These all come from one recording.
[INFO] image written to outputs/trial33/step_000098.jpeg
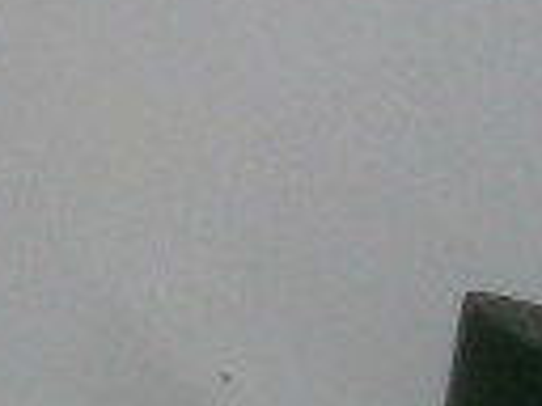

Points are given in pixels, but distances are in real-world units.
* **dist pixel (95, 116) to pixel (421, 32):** 9.4cm
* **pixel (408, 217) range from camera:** 23.9cm
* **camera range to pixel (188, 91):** 27.0cm
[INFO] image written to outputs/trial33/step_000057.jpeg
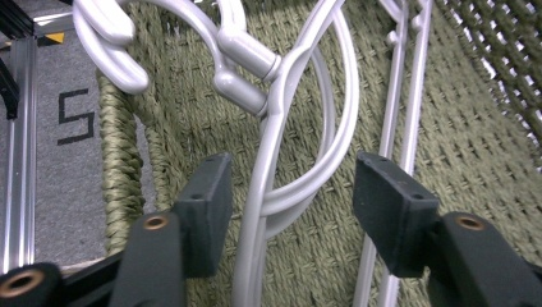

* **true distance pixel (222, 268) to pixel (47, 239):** 84.7cm
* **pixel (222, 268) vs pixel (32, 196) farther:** pixel (32, 196)
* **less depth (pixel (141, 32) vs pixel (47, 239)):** pixel (141, 32)
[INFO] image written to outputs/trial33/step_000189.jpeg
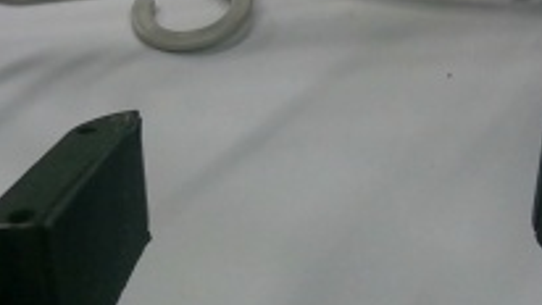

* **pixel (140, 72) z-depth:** 27.8cm
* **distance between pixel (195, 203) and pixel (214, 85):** 6.8cm
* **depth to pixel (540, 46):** 29.4cm
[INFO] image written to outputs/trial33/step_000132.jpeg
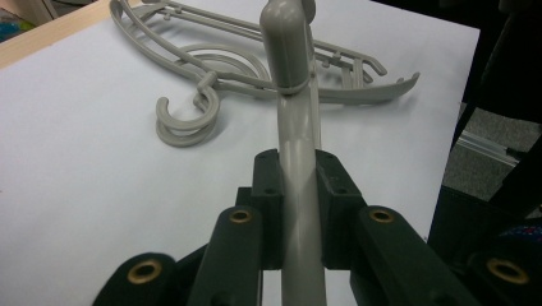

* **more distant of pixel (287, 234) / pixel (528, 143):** pixel (528, 143)
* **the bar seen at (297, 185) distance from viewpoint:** 9.4cm
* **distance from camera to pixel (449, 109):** 34.4cm
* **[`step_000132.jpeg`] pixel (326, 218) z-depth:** 8.1cm
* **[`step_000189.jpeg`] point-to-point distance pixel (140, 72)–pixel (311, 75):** 8.3cm
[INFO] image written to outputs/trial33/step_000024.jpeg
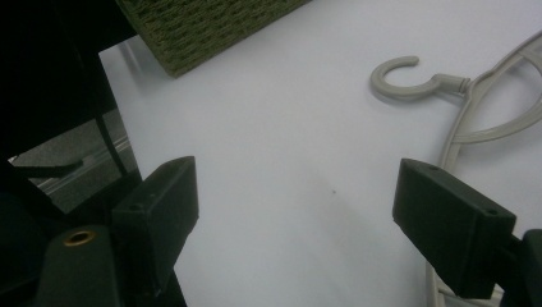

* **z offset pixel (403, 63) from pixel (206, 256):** 6.7cm
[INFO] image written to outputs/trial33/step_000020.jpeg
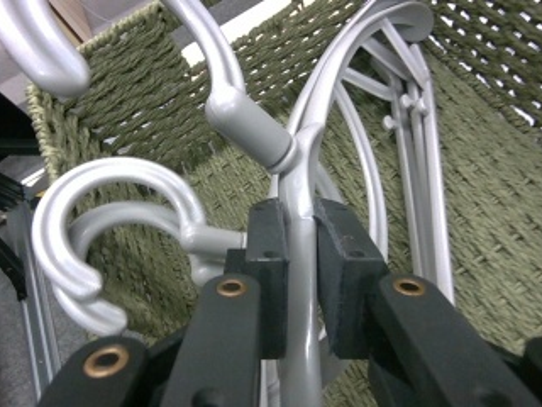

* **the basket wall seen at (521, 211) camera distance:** 21.7cm
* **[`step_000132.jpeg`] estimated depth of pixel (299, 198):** 9.2cm
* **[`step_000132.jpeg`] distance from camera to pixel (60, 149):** 27.1cm
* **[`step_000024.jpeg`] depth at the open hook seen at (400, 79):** 26.3cm
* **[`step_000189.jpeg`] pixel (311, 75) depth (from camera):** 27.8cm
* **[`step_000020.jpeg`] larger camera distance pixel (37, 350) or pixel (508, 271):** pixel (37, 350)
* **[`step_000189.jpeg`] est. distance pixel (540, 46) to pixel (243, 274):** 20.2cm
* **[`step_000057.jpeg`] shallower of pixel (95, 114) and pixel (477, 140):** pixel (477, 140)
